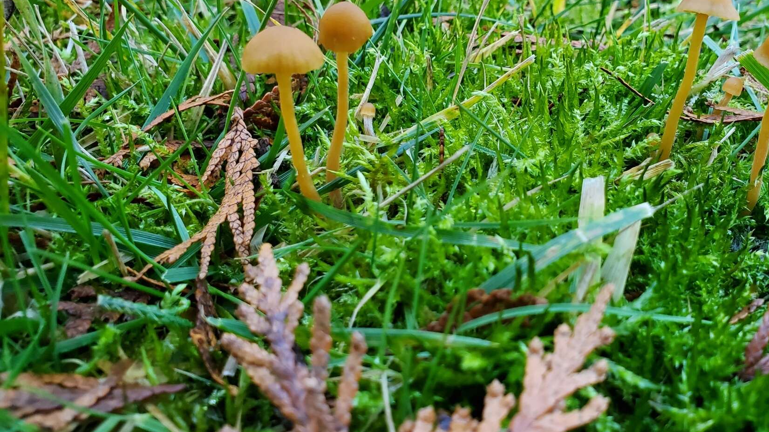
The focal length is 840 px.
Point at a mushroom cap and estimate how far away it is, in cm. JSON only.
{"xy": [282, 52], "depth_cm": 12.2}
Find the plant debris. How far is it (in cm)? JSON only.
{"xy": [228, 214], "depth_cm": 13.5}
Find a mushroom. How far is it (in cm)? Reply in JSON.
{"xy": [343, 43], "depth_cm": 13.2}
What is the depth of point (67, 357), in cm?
11.7
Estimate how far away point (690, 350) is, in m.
0.120
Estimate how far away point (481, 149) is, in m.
0.151
